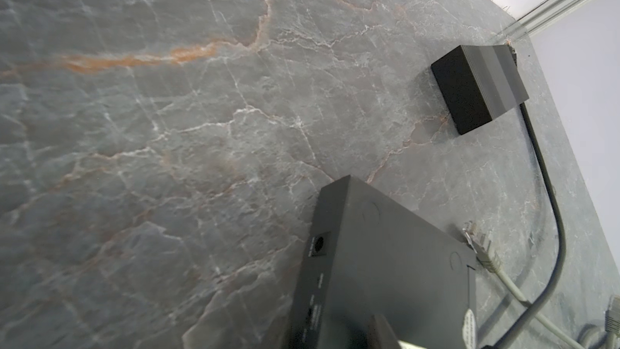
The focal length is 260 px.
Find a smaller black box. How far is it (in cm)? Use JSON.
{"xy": [476, 73], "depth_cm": 22.1}
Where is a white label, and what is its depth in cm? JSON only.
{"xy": [468, 328], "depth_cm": 12.5}
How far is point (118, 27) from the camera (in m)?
0.099
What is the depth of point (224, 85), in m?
0.118
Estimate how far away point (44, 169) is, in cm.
7.8
